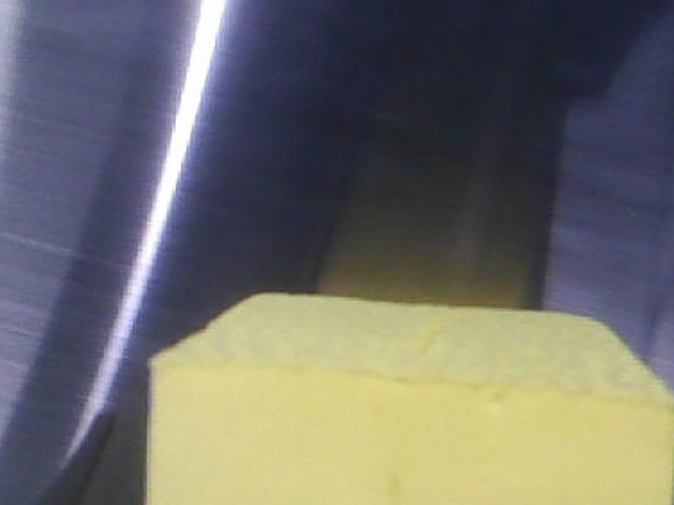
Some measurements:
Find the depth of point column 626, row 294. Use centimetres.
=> 19.3
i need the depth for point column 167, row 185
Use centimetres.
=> 20.3
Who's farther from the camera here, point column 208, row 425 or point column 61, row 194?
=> point column 61, row 194
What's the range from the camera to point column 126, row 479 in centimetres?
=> 9.6
